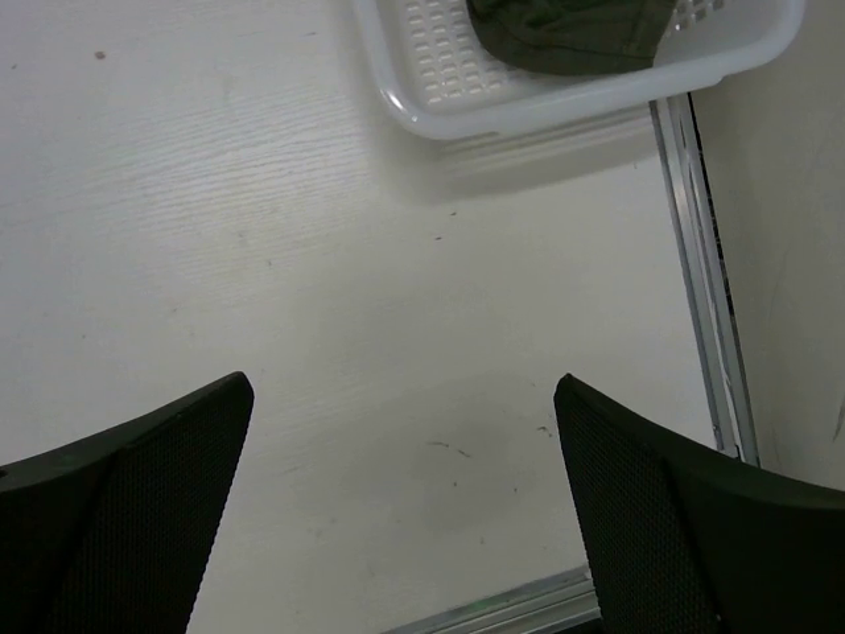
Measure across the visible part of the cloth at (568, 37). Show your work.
Real span ≈ 12.1 cm
Edges: (478, 37), (660, 37)
Span in pixels = 660 − 478 = 182 px
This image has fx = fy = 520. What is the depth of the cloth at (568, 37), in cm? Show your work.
Distance from the camera = focal length × real span ÷ span in pixels = 520 × 12.1 ÷ 182 = 34.6 cm
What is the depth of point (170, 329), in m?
0.377
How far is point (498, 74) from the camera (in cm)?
38.3
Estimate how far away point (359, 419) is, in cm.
40.3
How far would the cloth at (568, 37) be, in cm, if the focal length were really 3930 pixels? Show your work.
Distance from the camera = focal length × real span ÷ span in pixels = 3930 × 12.1 ÷ 182 = 261.3 cm
